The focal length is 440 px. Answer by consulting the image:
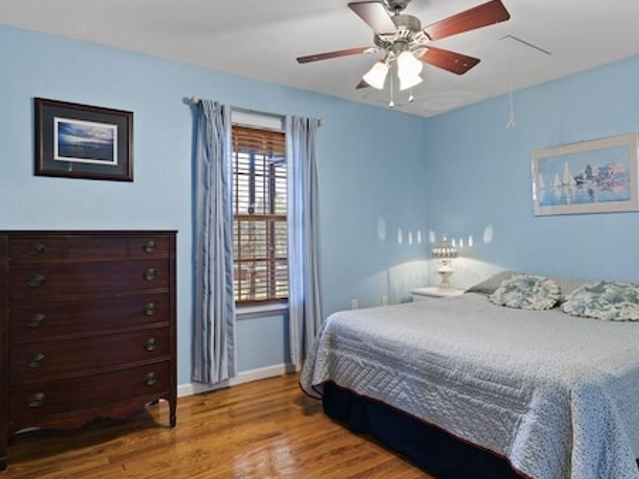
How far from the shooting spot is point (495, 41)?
3.05m

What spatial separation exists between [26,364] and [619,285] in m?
3.71

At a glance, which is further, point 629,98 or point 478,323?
point 629,98

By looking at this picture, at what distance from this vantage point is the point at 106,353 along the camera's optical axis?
2419mm

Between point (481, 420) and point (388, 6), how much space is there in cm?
214

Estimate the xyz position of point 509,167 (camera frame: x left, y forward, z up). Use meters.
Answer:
(-1.71, 4.17, 0.66)

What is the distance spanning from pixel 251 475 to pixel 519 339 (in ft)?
5.09

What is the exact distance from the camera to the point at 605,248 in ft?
11.7

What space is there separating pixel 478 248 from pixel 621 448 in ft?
9.14

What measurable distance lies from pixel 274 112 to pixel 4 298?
243 centimetres

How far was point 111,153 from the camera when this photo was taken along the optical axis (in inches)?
113

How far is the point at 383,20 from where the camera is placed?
2.13 meters

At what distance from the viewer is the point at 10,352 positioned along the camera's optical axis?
84.2 inches

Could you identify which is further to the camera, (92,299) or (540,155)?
(540,155)

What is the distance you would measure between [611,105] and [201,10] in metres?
3.08

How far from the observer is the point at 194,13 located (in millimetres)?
2475

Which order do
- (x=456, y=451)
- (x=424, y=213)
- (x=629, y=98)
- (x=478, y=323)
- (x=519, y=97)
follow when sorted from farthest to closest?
(x=424, y=213), (x=519, y=97), (x=629, y=98), (x=478, y=323), (x=456, y=451)

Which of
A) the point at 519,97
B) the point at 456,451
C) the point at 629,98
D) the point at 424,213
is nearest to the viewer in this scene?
the point at 456,451

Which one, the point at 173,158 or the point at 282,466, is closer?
the point at 282,466

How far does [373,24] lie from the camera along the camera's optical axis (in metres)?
2.16

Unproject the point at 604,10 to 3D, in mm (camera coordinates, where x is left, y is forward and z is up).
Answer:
(-1638, 2687, 1330)

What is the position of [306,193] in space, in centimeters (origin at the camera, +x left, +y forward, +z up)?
(12, 381, 40)

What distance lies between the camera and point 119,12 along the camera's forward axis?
2417 mm
